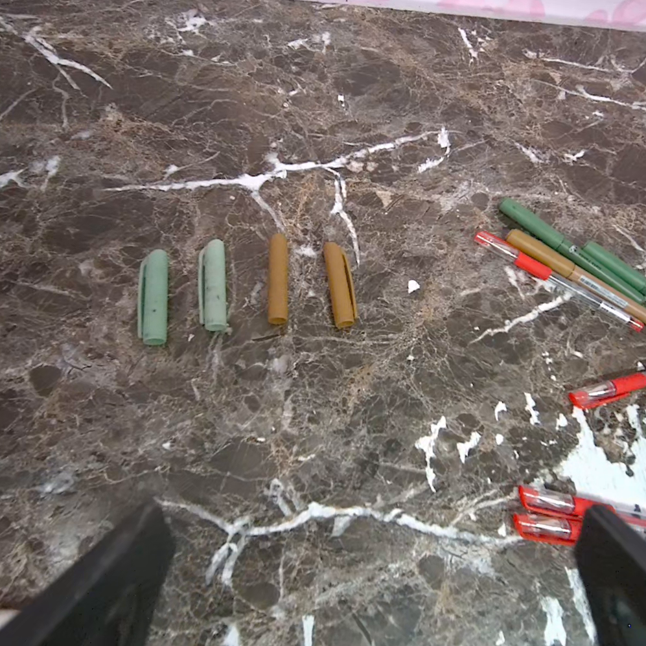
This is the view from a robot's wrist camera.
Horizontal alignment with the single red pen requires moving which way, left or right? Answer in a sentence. Pretty sure it's right.
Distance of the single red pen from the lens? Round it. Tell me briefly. Depth: 33cm.
